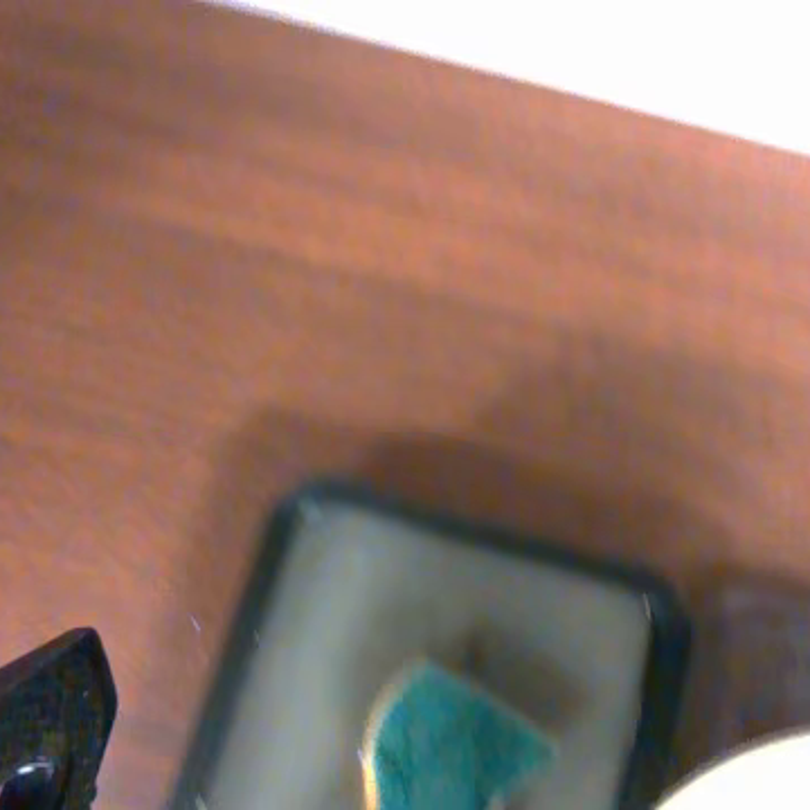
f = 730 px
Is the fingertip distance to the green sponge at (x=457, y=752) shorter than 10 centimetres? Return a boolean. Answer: False
